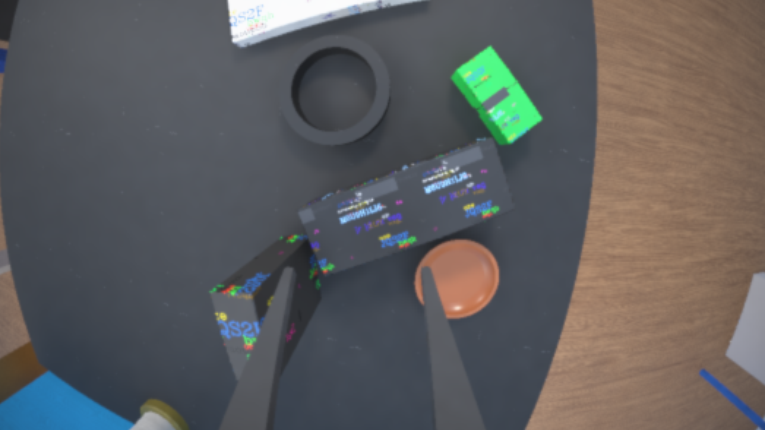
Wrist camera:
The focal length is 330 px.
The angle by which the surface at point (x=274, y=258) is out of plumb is 0°.
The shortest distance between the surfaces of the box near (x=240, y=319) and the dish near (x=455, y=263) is 95 millimeters.
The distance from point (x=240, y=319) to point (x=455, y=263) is 204 millimeters.
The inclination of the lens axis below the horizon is 78°.
